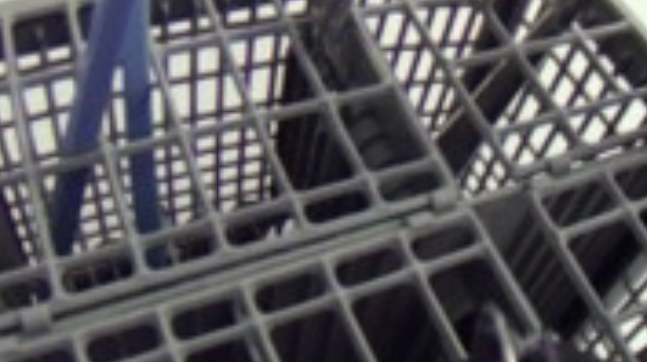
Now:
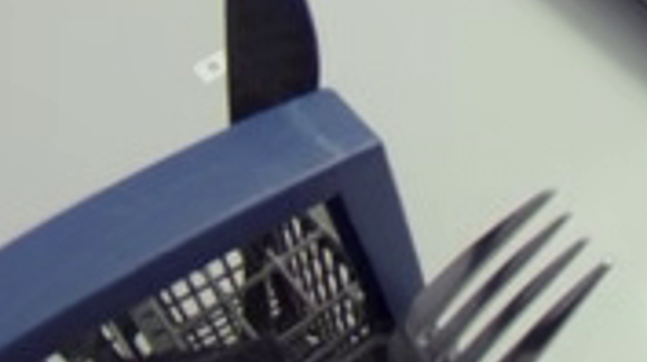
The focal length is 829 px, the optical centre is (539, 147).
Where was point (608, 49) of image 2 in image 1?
out of view
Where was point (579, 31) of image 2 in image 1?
out of view
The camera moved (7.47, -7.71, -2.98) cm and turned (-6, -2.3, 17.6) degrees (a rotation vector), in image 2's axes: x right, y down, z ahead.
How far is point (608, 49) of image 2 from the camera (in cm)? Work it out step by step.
Match in image 1: out of view, so can't triangulate
Depth ≈ 43.5 cm
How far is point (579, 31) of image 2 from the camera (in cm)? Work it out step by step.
Match in image 1: out of view, so can't triangulate
Depth ≈ 44.2 cm
